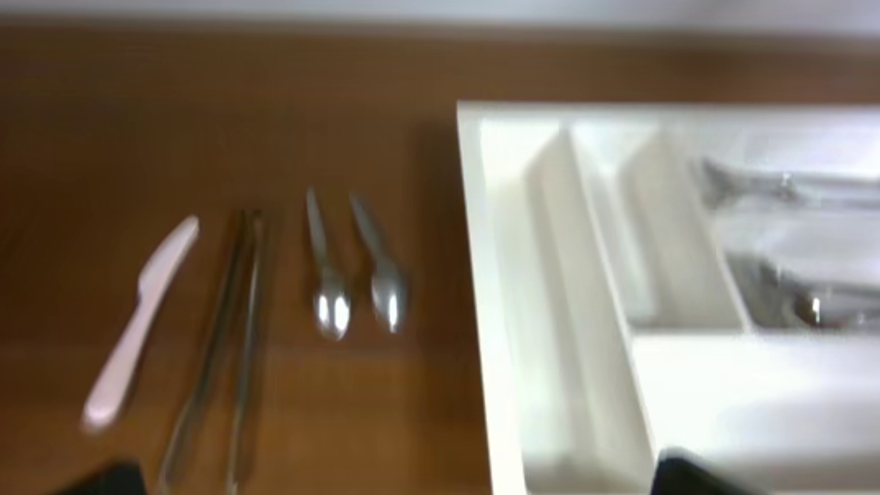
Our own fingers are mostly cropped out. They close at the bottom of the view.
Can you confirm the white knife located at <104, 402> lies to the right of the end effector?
No
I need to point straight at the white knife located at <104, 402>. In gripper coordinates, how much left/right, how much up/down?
Left: 0.197 metres, then down: 0.144 metres.
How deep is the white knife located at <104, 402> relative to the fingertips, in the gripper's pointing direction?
Roughly 0.210 metres.
